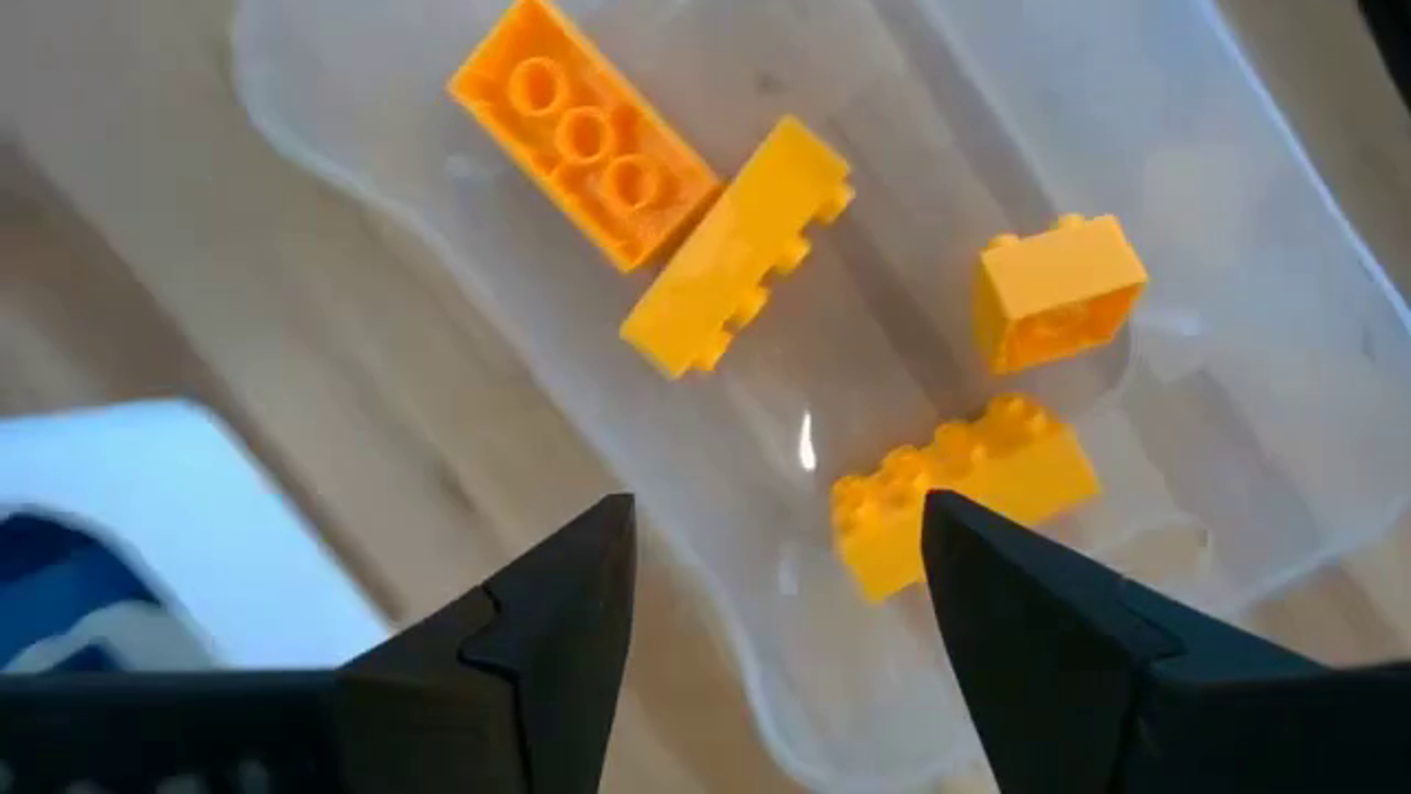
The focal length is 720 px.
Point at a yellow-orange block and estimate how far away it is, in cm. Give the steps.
Position in the image: (561, 109)
Endpoints: (534, 178), (630, 86)
Size in pixels = sqrt((630 - 534)^2 + (178 - 86)^2) = 133 px
Real size ≈ 3.2 cm
Depth = focal length * real size / size in pixels = 720 * 3.2 / 133 = 17.3 cm
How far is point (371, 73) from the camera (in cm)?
20.1
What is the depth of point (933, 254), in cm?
19.9
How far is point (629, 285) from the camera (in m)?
0.208
